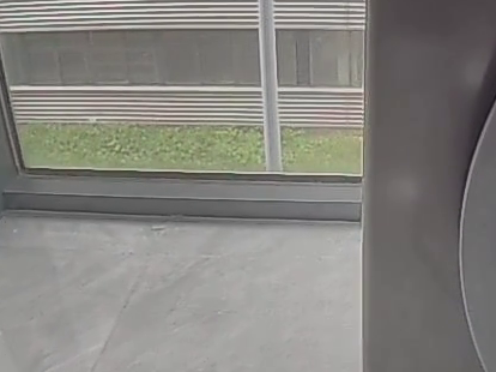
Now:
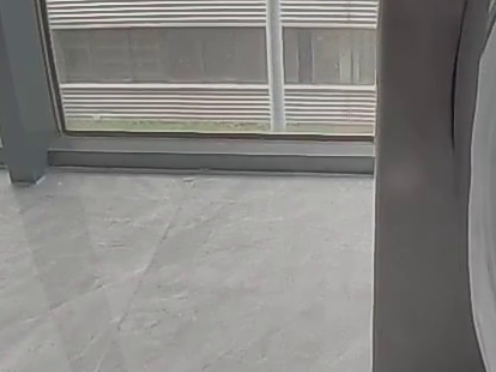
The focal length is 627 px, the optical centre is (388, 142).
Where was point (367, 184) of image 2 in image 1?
[354, 228]
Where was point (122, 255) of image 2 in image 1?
[79, 325]
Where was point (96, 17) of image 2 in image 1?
[54, 42]
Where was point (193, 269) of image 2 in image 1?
[158, 346]
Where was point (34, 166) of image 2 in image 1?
out of view
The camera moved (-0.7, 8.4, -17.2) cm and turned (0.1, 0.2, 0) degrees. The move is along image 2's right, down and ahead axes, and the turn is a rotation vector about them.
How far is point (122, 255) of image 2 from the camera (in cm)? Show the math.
Same point in image 1: (79, 325)
Lens distortion: too large to triangulate
Depth by eye ≈ 106.3 cm
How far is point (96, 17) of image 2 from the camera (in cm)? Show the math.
Same point in image 1: (54, 42)
Lens distortion: too large to triangulate
Depth by eye ≈ 127.5 cm
